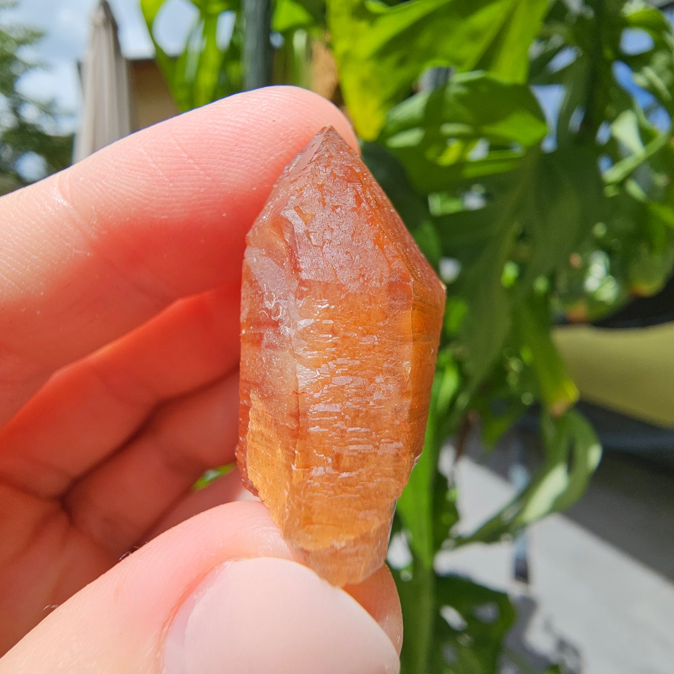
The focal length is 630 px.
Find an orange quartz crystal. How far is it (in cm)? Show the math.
Position in the image: (334, 360)
Opposite edges: (331, 128), (334, 583)
Span in pixels = sqrt((334 - 331)^2 + (583 - 128)^2) = 455 px
Physical span ≈ 4.0 cm
Depth = focal length * physical span / span in pixels = 630 * 4.0 / 455 = 5.5 cm
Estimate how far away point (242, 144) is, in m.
0.070
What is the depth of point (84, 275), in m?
0.070
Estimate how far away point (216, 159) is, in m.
0.071
